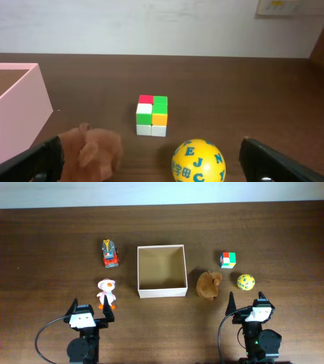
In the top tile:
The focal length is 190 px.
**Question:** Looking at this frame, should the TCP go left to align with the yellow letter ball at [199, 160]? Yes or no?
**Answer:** no

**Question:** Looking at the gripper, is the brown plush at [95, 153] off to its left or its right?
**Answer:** left

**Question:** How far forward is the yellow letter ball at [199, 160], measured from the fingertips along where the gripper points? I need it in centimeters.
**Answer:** 8.2

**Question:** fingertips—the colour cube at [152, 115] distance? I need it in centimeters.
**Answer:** 20.1

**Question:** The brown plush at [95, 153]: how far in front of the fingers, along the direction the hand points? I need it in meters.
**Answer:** 0.085

